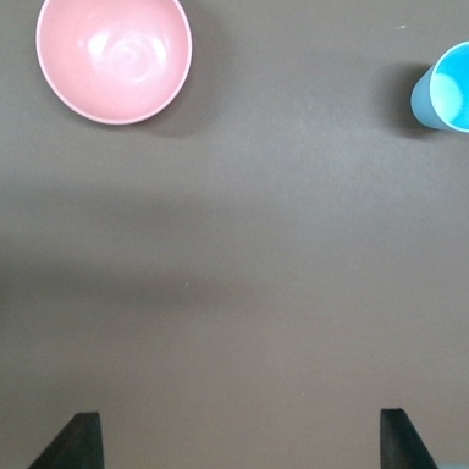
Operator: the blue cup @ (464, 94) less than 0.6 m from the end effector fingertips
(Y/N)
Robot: Y
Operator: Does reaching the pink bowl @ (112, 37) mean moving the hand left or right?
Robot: left
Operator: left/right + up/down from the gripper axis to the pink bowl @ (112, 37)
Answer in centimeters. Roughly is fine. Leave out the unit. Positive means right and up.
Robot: -14, 22
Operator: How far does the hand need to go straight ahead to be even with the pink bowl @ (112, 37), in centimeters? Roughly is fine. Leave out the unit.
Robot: 31
